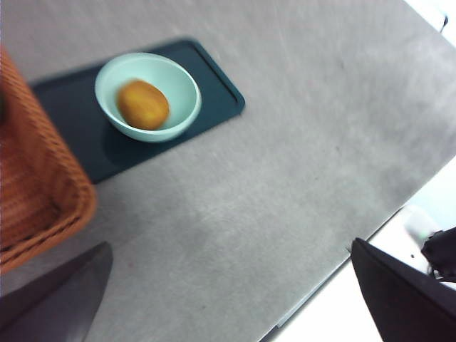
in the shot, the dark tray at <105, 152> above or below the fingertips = above
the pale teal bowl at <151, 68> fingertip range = 14.5in
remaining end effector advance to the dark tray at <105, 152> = 11.0in
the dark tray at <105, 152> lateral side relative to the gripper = left
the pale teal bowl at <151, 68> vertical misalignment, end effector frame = up: 1.9in
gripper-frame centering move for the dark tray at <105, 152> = left: 6.3in and down: 1.9in
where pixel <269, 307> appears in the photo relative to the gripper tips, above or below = below
